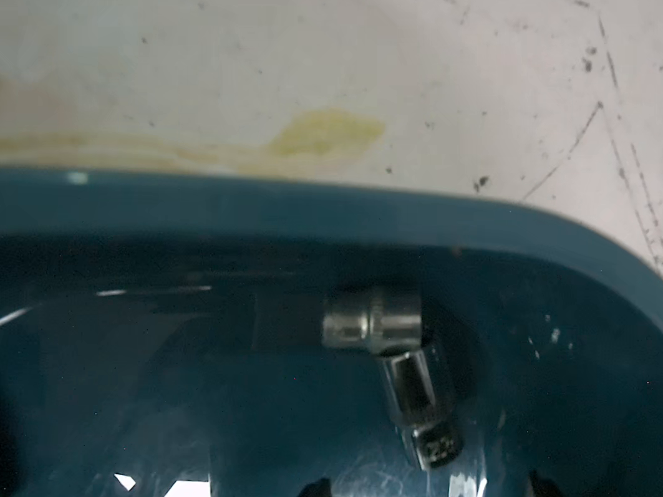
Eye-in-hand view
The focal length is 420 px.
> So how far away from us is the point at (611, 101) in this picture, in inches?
4.5 in
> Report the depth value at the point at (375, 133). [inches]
4.4 in
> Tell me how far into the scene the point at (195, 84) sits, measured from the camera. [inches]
4.3 in
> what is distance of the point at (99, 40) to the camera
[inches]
4.3 in
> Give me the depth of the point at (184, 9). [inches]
4.3 in
